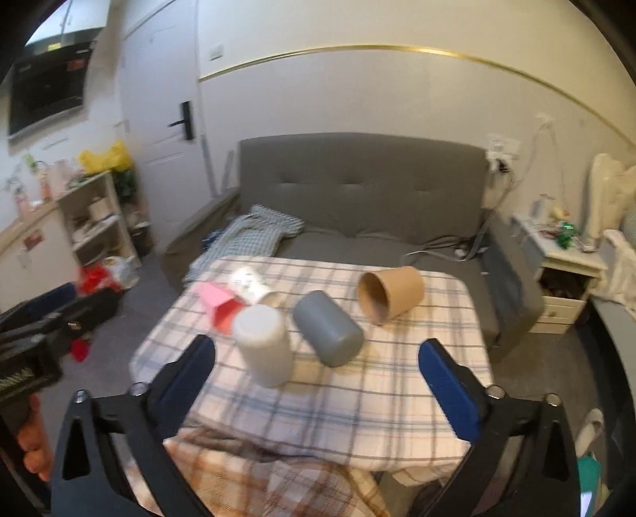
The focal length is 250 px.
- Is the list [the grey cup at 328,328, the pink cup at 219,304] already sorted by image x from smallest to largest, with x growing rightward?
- no
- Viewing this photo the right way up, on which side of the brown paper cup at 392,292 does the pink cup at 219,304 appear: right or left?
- left
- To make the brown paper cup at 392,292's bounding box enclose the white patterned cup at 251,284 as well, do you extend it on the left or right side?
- left
